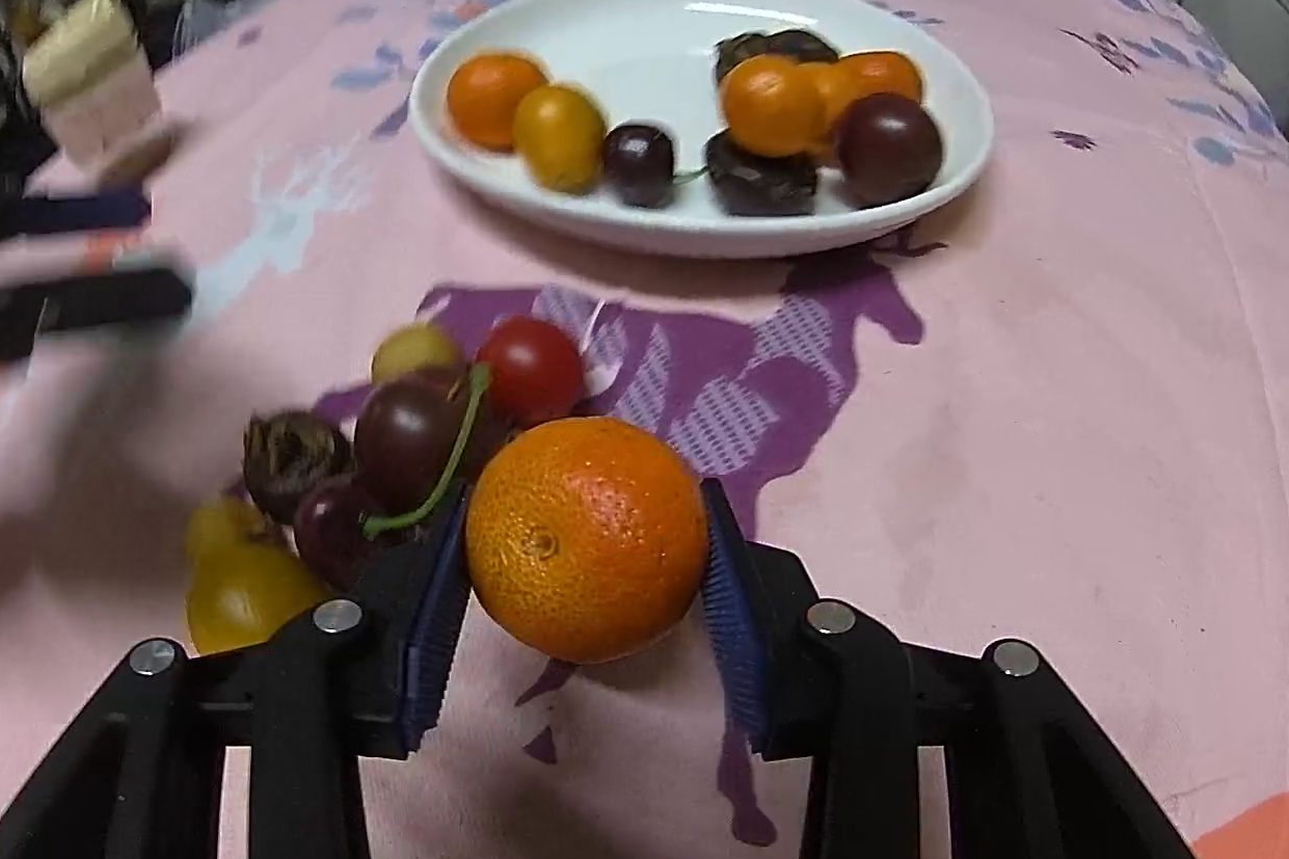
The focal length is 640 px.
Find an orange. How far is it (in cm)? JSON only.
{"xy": [585, 515], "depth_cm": 9.5}
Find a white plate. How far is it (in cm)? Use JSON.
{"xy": [637, 42], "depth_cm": 33.1}
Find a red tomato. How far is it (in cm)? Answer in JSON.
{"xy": [533, 360], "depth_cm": 16.7}
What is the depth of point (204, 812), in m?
0.05
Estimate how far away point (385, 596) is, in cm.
8.5
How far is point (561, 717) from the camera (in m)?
0.12
